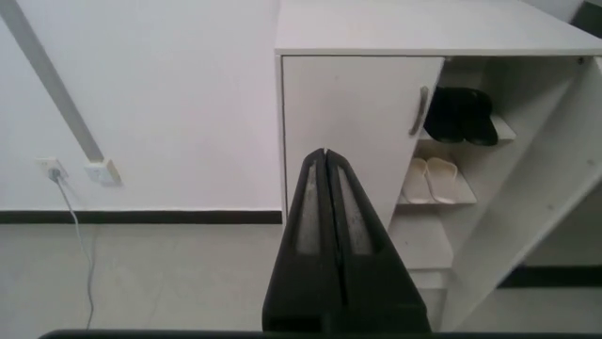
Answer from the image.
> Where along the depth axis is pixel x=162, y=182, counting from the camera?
111.6 cm or so.
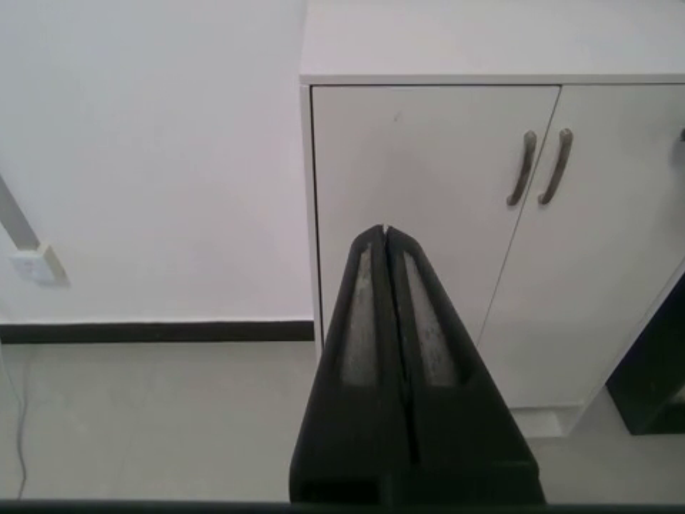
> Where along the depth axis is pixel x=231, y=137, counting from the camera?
86.2 cm or so.
